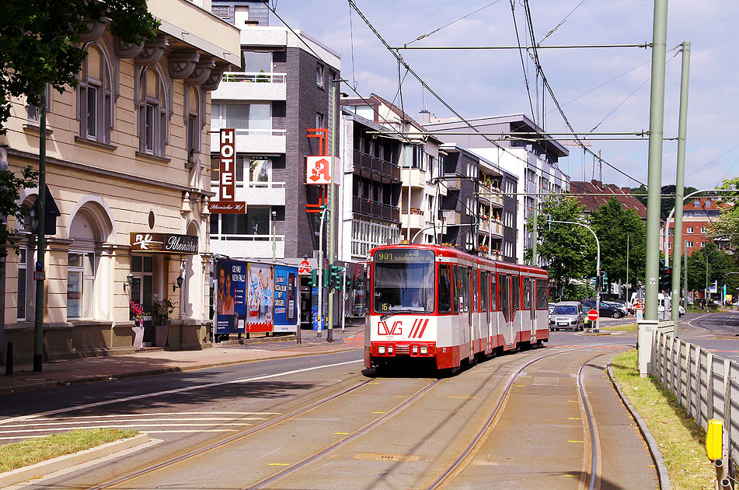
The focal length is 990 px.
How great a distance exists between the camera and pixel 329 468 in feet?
35.9

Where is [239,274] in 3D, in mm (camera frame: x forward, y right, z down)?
(40469, -5291, 1220)

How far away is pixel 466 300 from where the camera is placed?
25641 mm

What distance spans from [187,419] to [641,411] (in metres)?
7.56

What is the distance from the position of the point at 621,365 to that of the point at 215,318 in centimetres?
1675

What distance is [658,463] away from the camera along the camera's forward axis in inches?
447

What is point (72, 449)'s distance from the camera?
37.1 feet

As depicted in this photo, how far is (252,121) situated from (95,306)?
101ft

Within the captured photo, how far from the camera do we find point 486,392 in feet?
67.7

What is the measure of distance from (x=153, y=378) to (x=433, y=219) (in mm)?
56224

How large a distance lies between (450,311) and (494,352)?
30.1 ft

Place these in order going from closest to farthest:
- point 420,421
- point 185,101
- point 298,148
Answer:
point 420,421 < point 185,101 < point 298,148

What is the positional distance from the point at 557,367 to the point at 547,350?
1054 centimetres

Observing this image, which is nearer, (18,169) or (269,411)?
(269,411)

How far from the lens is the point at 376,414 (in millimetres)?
16391

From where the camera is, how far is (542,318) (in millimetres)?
40938

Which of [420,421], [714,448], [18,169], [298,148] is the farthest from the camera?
[298,148]

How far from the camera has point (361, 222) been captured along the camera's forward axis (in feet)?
222

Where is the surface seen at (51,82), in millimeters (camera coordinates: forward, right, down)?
(17578, -5629, -2869)

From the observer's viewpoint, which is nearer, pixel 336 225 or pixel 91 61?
pixel 91 61

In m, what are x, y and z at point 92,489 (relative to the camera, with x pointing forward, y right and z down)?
(9.51, -2.65, 2.34)

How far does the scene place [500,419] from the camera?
632 inches
